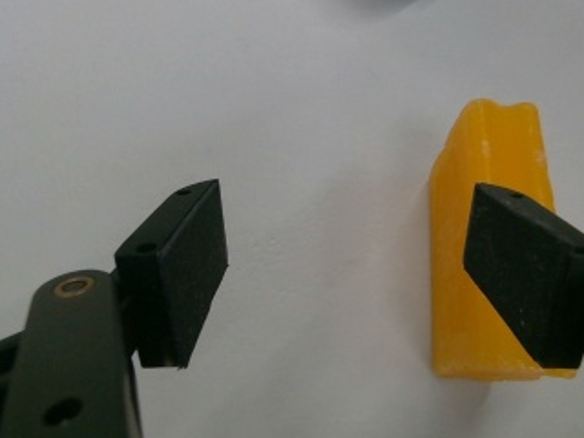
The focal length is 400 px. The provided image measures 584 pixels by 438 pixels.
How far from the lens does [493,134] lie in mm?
156

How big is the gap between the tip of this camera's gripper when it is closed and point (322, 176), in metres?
0.12

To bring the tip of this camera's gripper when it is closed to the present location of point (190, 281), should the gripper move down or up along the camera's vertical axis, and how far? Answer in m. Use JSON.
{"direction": "down", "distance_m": 0.018}

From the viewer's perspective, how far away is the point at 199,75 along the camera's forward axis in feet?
0.83

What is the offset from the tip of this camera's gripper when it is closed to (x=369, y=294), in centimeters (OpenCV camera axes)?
(2.6, 4.2, 8.6)

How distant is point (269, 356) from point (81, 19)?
0.832 ft

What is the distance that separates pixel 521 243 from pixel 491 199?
14 mm

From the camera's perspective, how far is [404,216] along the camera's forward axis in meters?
0.21

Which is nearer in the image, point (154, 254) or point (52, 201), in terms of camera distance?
point (154, 254)

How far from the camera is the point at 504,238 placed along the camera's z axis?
90 millimetres

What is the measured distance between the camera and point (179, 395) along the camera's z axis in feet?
0.58

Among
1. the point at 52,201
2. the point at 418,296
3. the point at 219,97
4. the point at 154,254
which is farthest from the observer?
the point at 219,97

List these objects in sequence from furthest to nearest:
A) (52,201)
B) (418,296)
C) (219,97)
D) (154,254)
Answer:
(219,97)
(52,201)
(418,296)
(154,254)

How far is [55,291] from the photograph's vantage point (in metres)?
0.07

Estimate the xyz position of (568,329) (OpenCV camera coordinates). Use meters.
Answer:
(0.055, 0.022, 0.074)

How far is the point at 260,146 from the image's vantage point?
0.23 meters

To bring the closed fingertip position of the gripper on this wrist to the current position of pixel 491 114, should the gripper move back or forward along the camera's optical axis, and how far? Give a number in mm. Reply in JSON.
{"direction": "forward", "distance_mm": 53}

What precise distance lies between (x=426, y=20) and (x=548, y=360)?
258mm

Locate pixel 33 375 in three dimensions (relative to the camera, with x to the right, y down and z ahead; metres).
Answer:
(-0.036, 0.022, 0.057)

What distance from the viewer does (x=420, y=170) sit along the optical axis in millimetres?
222

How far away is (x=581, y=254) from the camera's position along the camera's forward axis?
0.07m

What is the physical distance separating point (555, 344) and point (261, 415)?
13.2 cm

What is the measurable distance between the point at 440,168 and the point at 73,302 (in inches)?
6.69

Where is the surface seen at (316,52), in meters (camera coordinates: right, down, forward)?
(0.017, -0.110, 0.259)

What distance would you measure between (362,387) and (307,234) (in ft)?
0.26

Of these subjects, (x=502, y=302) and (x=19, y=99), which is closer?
(x=502, y=302)

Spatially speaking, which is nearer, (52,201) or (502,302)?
(502,302)
